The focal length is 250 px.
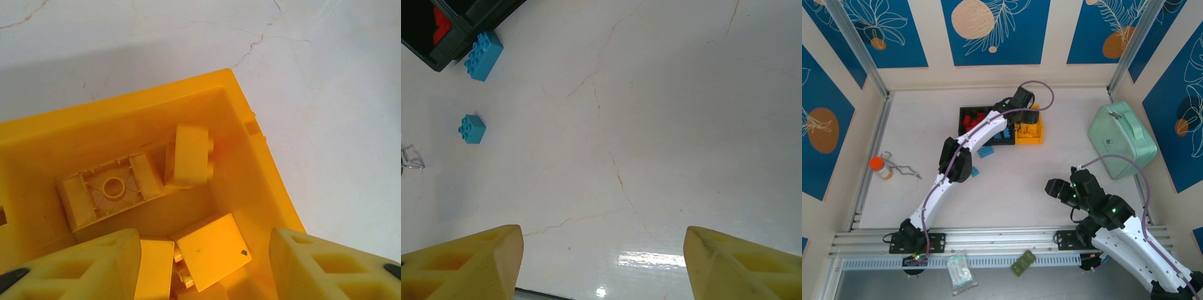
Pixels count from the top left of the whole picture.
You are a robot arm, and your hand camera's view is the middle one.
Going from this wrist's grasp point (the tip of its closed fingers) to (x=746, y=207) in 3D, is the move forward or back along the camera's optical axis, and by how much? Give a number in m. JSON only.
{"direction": "forward", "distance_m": 0.075}

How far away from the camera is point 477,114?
0.378 m

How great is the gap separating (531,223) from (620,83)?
0.198 m

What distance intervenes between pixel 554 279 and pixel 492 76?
286mm

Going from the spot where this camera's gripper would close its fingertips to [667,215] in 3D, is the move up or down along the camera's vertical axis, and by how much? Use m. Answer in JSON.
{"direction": "down", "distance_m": 0.020}

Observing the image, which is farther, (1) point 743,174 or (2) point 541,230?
(2) point 541,230

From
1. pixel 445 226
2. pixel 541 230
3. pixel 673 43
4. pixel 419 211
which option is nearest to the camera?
pixel 673 43

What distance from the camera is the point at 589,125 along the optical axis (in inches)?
9.82

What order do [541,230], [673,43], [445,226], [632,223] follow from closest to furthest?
[673,43]
[632,223]
[541,230]
[445,226]

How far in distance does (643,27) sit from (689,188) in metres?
0.144

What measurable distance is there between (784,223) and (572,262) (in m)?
0.195

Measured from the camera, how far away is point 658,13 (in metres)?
0.207

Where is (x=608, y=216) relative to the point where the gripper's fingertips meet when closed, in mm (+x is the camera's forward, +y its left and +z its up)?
(141, -7, -30)

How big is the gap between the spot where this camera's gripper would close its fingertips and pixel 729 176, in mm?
122

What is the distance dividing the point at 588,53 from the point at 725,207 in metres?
0.189

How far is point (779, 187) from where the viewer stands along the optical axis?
0.158 m

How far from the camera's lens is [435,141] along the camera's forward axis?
46.9 cm

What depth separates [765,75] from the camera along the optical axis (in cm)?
16.3

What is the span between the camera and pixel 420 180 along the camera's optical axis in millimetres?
511

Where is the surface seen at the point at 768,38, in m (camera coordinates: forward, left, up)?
(0.162, -0.112, 0.074)

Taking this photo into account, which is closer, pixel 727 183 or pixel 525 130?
pixel 727 183

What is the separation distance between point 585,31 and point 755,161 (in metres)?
0.199

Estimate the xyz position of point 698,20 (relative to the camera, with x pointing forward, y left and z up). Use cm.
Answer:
(18.8, -7.6, 10.0)

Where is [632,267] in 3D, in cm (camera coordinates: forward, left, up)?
(22.0, -2.9, -10.5)

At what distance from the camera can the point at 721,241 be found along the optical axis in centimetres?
7.8

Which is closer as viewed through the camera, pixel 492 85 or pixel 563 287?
pixel 563 287

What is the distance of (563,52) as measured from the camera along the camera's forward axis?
0.273 m
